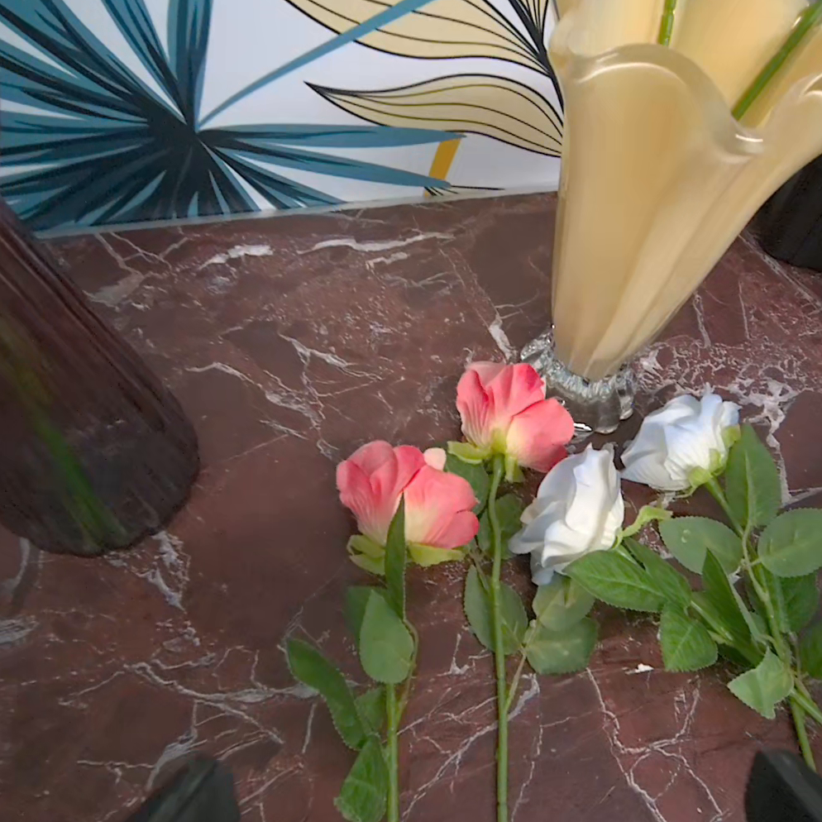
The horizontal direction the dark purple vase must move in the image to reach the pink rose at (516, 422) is right.
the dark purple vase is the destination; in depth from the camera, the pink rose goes closer
